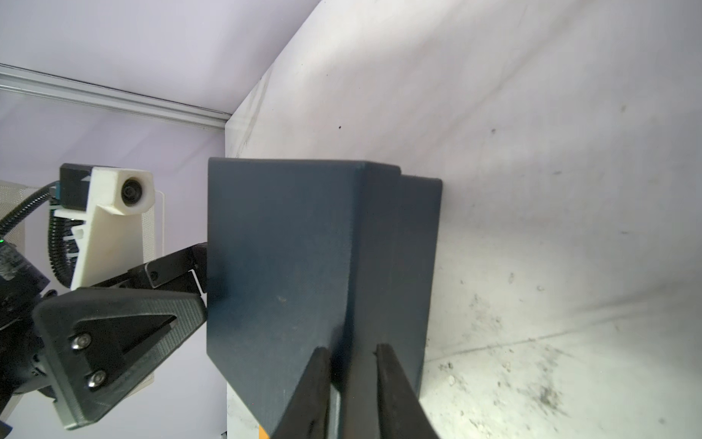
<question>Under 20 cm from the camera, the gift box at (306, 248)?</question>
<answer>Yes</answer>
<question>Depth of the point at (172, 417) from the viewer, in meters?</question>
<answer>About 0.58 m</answer>
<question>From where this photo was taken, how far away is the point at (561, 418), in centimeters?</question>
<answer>About 10 cm</answer>
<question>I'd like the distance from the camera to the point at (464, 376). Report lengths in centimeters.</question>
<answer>About 13 cm</answer>
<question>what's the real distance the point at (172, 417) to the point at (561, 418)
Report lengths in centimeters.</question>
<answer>About 75 cm</answer>
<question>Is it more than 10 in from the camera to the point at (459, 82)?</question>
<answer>No</answer>
